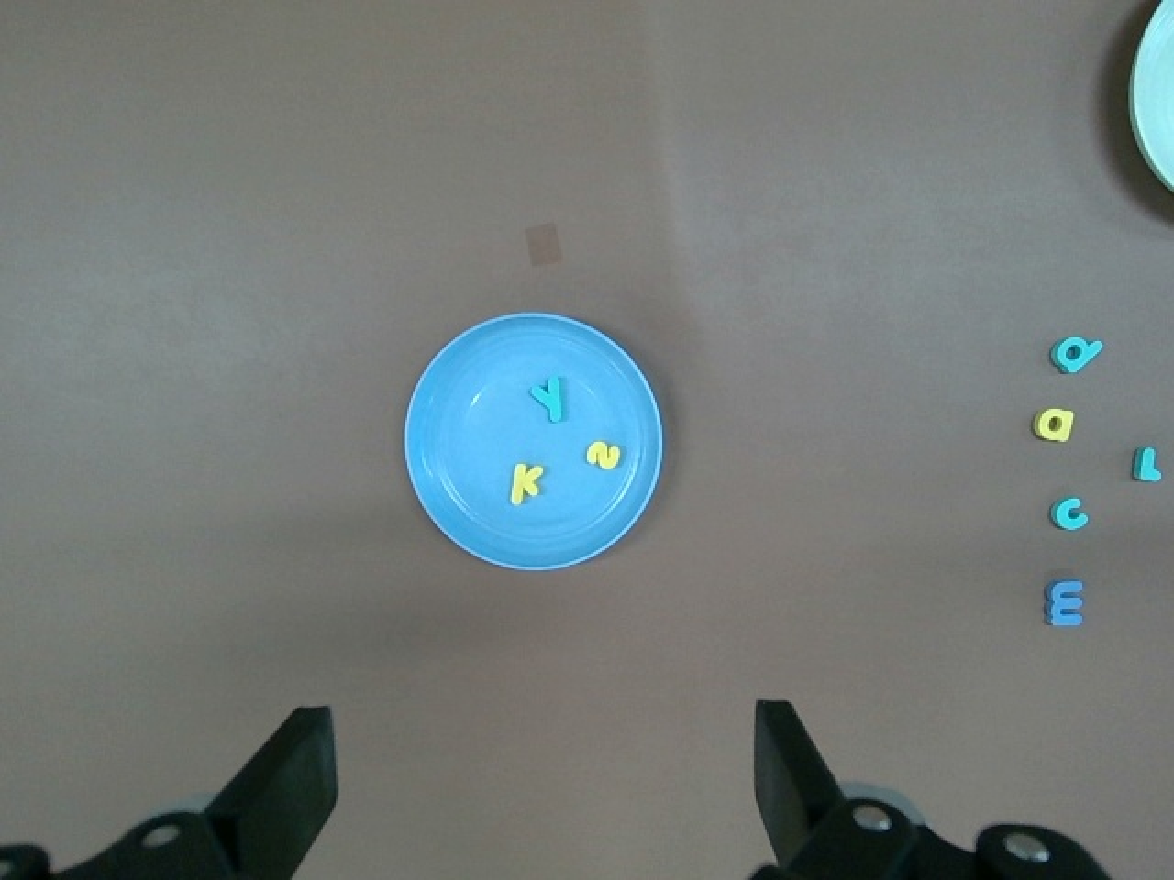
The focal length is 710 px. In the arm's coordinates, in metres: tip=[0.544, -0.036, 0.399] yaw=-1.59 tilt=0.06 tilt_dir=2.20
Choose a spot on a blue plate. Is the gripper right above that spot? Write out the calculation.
Blue plate: pixel (523, 393)
Spot straight below the gripper: (606, 462)
Gap right in the image ≈ -0.064 m
Gap up in the image ≈ 0.056 m
Image right, in the arm's axes = (cos(yaw), sin(yaw)) = (cos(-1.59), sin(-1.59)) = (-0.019, -1.000)
Image up, in the arm's axes = (-sin(yaw), cos(yaw)) = (1.000, -0.019)
Move = gap right × image right + gap up × image up = -0.064 × (-0.019, -1.000) + 0.056 × (1.000, -0.019) = (0.057, 0.063) m
Target = tip + move = (0.544, -0.036) + (0.057, 0.063) = (0.601, 0.027) m
Distance to move = √(0.057² + 0.063²) = 0.085 m
Lined up (within 0.02 m)? 0.085 ≥ 0.02, so no
